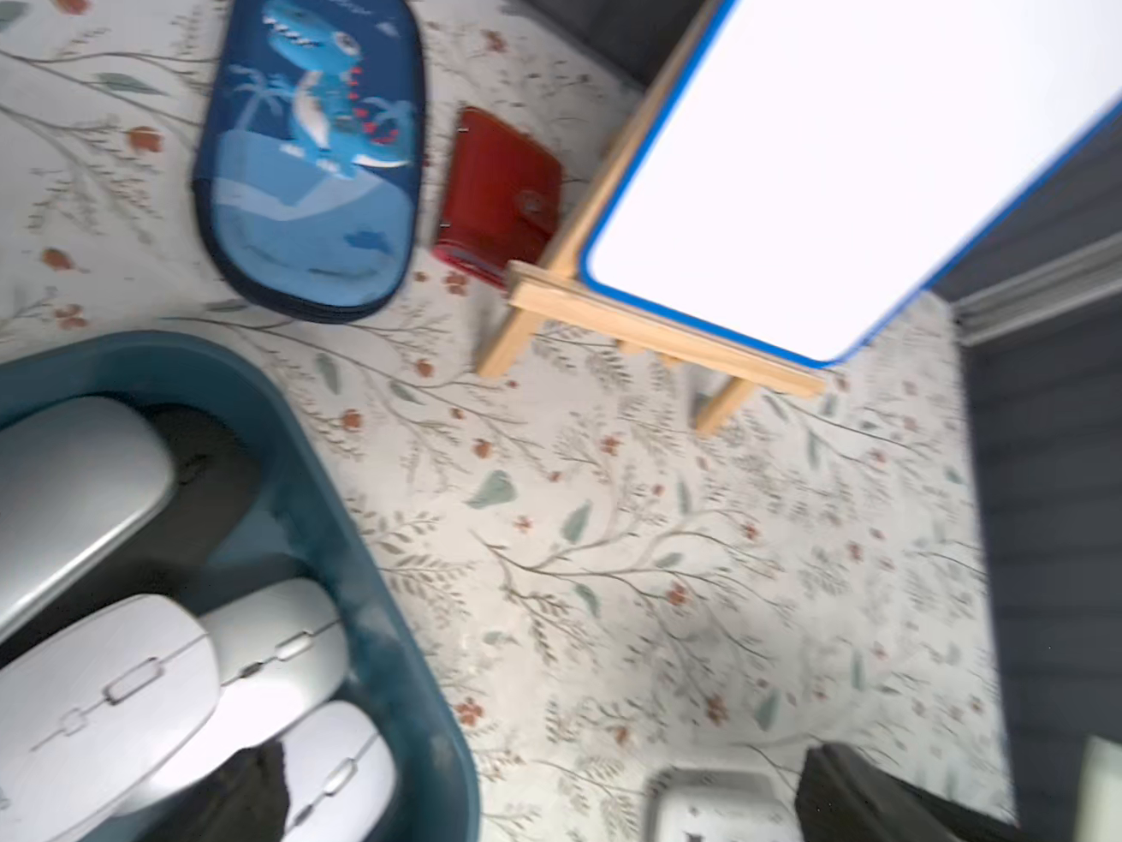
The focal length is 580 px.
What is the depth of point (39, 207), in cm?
26.2
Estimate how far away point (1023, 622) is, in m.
0.622
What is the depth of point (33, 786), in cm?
18.5
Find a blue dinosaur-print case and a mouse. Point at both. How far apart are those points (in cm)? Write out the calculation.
Blue dinosaur-print case: at (315, 125), depth ≈ 29.7 cm
Mouse: at (81, 718), depth ≈ 19.1 cm
Gap in the image plane ≈ 24.2 cm
Depth gap = 29.7 - 19.1 = 10.6 cm
Distance = √(gap in the image plane² + depth gap²) = √(24.2² + 10.6²) = 26.4 cm
